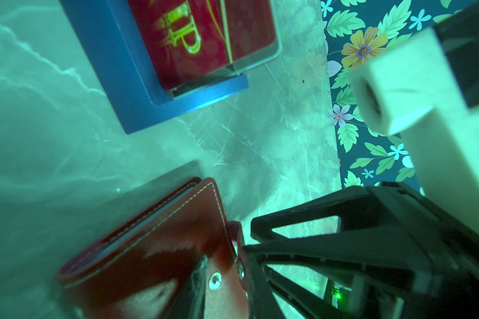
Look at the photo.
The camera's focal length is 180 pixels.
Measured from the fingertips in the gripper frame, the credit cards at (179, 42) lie 20 mm to the left, 95 mm up and 22 mm forward.
